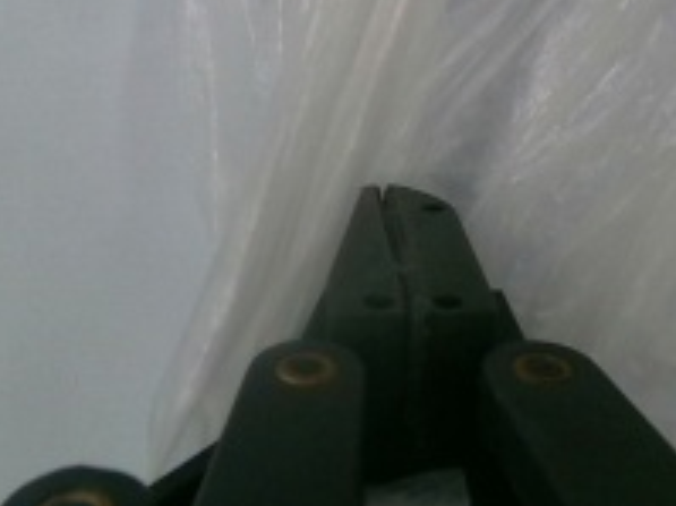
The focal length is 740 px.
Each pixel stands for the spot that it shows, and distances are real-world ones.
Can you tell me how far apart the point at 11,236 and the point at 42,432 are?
0.035 metres

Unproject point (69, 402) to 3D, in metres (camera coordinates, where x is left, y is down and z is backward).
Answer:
(0.046, 0.026, -0.128)

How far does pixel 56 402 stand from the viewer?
0.420 feet

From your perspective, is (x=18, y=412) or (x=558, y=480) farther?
(x=18, y=412)

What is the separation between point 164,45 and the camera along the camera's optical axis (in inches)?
4.76

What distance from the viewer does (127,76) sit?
0.126 m

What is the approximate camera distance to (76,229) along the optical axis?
0.127m

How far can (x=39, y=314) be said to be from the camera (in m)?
0.129

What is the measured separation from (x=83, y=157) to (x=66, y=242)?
1.5cm

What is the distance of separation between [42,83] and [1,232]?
0.028 meters

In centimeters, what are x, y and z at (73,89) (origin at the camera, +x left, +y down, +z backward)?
(4.7, -2.9, -12.7)

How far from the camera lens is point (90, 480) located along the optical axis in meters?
0.060

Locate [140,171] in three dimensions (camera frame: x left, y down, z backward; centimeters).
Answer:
(3.4, -1.4, -12.7)

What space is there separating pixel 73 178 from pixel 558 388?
0.092 meters

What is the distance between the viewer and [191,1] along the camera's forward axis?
11.5cm

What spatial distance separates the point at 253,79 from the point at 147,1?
0.026m

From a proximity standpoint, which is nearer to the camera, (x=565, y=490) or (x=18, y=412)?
(x=565, y=490)

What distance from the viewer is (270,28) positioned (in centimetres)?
11.8

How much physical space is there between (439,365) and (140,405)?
0.059 m

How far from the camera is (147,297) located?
12.6 cm
